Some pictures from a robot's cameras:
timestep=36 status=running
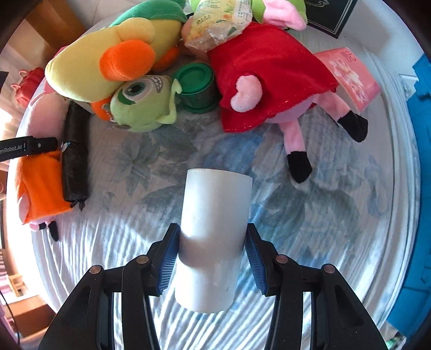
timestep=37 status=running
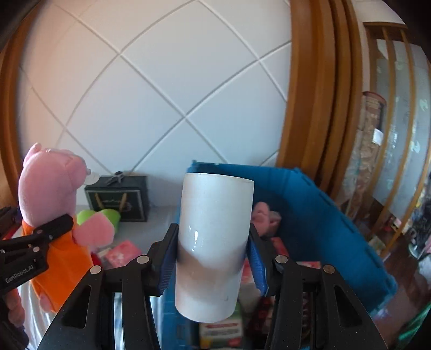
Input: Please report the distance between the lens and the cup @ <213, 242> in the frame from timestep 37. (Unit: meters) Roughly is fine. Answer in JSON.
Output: {"value_m": 0.09}
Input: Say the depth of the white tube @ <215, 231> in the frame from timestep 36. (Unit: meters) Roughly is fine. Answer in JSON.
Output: {"value_m": 0.09}
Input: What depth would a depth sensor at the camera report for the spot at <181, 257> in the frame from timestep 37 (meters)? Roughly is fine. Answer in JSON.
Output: {"value_m": 0.10}
